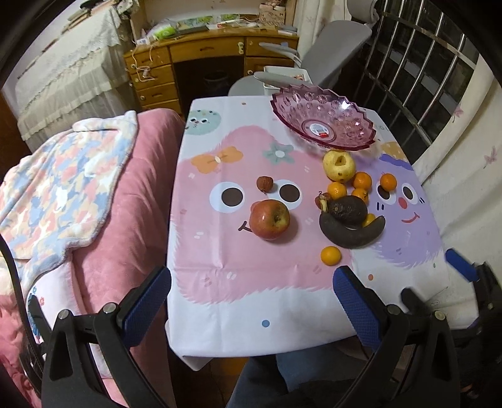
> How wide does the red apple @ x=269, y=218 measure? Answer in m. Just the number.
0.063
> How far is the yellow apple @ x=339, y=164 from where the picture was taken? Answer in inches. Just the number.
13.9
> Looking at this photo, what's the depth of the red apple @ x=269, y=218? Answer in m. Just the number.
0.290
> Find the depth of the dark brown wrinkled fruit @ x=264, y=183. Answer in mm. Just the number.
357
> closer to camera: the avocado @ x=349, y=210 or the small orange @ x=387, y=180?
avocado
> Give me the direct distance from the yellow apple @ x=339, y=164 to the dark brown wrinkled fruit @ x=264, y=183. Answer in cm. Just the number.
15.8
